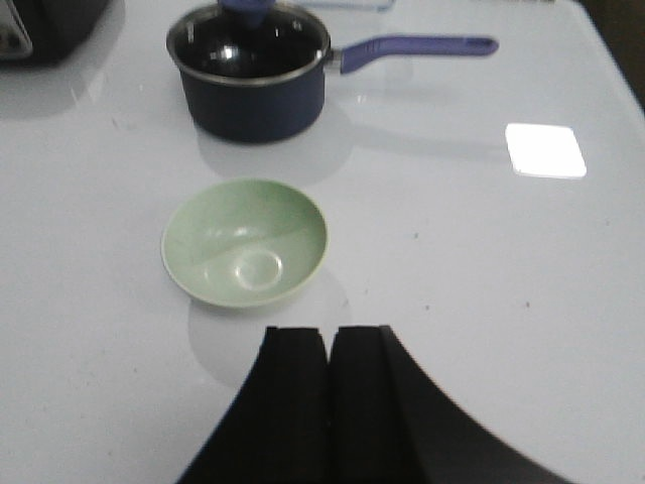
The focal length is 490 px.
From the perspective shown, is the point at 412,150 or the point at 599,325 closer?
the point at 599,325

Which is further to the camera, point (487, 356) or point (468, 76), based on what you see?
point (468, 76)

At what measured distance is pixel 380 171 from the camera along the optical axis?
1.758 feet

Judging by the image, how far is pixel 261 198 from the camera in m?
0.462

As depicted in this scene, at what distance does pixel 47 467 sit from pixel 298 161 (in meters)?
0.351

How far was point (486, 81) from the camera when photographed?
647 millimetres

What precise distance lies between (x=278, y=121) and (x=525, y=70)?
0.357 meters

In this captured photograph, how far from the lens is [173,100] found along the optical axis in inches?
23.65

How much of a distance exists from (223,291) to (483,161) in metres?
0.317

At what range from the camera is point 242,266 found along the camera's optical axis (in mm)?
456

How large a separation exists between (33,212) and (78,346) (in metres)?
0.162

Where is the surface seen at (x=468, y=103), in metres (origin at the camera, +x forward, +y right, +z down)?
(0.616, 0.184, -0.157)

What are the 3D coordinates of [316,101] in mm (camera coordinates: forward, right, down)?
(566, -3, -147)

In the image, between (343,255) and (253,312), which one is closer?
(253,312)

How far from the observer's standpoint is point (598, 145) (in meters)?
0.574

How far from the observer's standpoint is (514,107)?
61.5cm

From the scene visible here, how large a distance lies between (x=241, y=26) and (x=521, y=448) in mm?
475

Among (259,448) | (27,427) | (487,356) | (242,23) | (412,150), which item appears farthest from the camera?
(412,150)

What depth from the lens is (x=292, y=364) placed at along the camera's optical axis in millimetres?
99

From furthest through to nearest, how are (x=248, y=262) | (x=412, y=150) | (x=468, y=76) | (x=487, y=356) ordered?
(x=468, y=76), (x=412, y=150), (x=248, y=262), (x=487, y=356)

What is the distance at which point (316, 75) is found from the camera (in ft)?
1.740

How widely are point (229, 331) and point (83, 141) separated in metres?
0.291

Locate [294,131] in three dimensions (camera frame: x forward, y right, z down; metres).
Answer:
(0.561, -0.028, -0.112)
